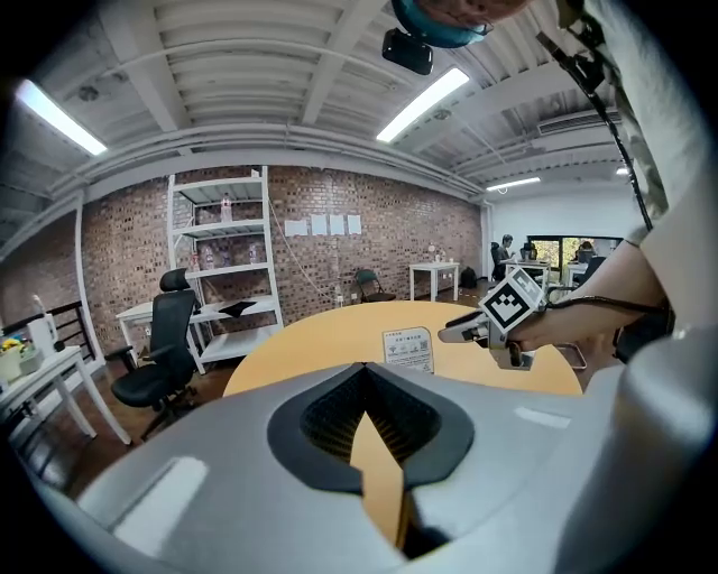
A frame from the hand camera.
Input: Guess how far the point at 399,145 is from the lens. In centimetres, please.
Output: Looks like 229.0 cm.
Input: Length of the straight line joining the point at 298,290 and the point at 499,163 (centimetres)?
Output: Somewhere around 413.0 cm.
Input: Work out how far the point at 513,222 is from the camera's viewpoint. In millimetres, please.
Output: The depth is 3348 mm.
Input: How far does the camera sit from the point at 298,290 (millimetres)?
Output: About 2172 mm.
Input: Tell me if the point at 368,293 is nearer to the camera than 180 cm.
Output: no
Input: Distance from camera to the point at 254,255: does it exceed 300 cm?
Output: no
